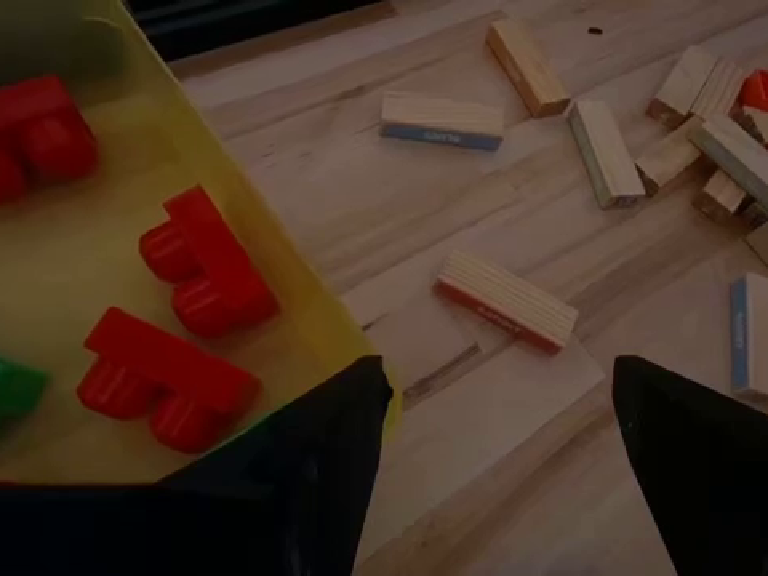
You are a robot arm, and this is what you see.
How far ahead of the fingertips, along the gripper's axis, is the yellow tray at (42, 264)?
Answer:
13.6 centimeters
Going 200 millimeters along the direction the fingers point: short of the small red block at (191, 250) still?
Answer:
No
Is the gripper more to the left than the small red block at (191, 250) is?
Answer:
No
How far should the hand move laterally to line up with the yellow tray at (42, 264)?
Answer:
20.7 centimeters left
